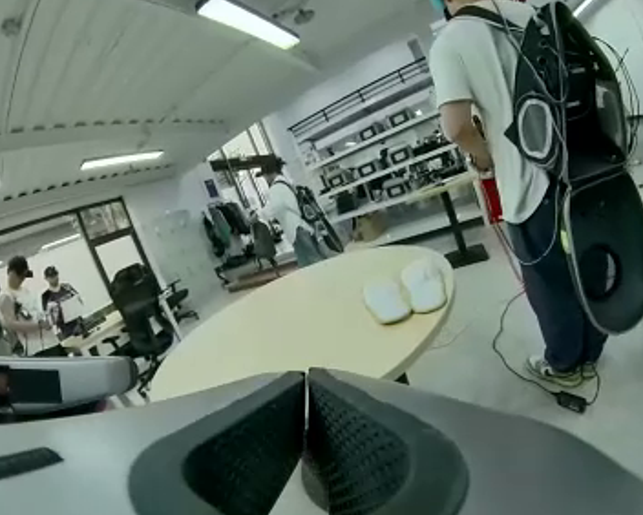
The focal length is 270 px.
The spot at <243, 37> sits 2.1 m from the camera.
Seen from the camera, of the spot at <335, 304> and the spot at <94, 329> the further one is the spot at <94, 329>.
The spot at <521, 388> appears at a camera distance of 1.1 m.
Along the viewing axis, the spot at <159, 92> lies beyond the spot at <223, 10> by 1.2 m.
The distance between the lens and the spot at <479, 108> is 0.7 m.
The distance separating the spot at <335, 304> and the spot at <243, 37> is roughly 2.6 m.
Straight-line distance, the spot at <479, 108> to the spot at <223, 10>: 1.9 m.
